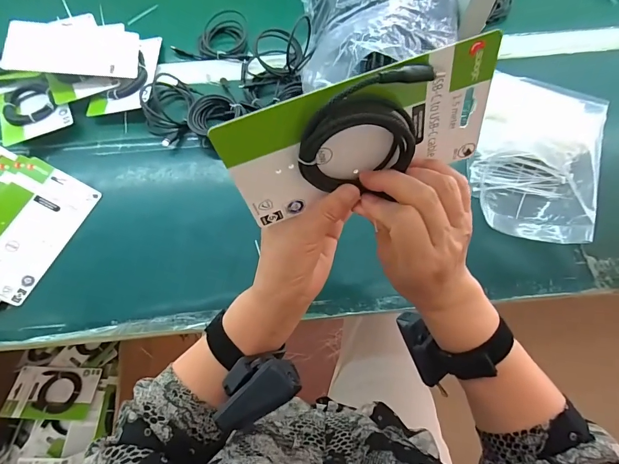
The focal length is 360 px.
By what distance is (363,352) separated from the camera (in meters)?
0.642

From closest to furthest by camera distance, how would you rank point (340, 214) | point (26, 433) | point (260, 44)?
point (340, 214) < point (260, 44) < point (26, 433)

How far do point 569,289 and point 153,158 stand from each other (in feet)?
2.014

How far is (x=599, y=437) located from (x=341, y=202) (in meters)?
0.287

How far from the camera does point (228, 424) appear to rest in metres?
0.282

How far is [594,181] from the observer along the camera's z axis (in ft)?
1.566

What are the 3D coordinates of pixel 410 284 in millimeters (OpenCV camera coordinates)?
(77, 40, 274)

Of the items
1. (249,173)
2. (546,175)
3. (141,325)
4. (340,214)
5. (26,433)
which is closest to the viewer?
(249,173)

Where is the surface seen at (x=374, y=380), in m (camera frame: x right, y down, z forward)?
(0.114, 0.259, 0.623)

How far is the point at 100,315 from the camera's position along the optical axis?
48.4 centimetres

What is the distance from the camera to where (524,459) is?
298 millimetres

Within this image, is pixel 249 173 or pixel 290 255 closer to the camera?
pixel 249 173

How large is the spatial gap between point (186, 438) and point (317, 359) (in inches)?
31.91

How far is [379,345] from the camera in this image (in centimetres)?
63.4

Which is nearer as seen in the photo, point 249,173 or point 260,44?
point 249,173

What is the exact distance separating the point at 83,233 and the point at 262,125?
1.355 ft

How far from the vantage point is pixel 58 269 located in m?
0.489

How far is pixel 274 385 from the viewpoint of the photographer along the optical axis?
271mm

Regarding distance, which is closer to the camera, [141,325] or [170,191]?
[141,325]

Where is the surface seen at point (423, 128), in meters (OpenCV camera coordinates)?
(0.080, -0.072, 0.250)

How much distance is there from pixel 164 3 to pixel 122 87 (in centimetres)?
25.2

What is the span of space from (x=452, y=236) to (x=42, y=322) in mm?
516

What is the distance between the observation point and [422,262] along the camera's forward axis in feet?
0.804
